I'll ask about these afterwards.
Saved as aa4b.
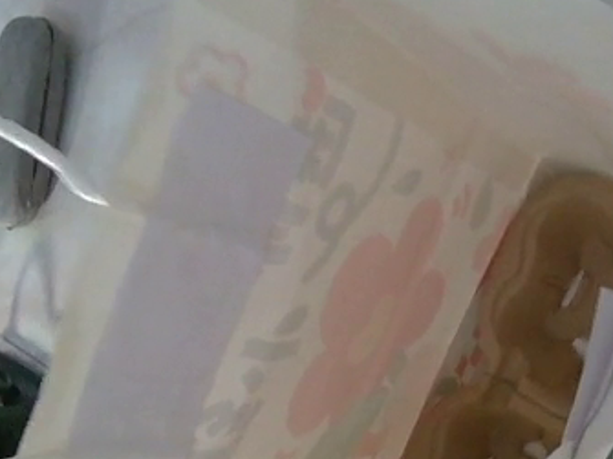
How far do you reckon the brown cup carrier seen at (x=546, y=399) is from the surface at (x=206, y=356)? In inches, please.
7.5 in

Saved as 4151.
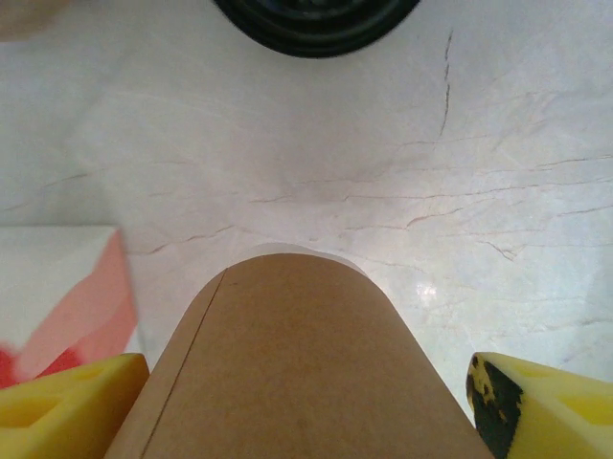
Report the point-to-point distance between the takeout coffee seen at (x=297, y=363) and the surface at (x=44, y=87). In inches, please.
7.8 in

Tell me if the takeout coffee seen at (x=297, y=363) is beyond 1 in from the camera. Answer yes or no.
yes

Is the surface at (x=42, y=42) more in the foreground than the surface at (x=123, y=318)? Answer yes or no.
yes

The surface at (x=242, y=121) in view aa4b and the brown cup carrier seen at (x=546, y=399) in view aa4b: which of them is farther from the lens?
the brown cup carrier seen at (x=546, y=399) in view aa4b

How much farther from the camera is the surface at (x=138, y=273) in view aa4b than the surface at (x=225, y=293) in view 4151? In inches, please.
3.9 in

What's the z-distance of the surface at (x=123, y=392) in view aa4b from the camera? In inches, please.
7.6 in

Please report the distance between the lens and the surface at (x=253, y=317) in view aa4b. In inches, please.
8.5 in

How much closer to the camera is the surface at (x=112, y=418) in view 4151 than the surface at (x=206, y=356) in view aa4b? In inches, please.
5.2 in

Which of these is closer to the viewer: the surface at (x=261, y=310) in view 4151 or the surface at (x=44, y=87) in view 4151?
the surface at (x=261, y=310) in view 4151

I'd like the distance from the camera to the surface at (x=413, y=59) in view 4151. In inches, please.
6.6 in

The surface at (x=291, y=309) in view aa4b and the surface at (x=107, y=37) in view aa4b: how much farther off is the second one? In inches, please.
14.4 in

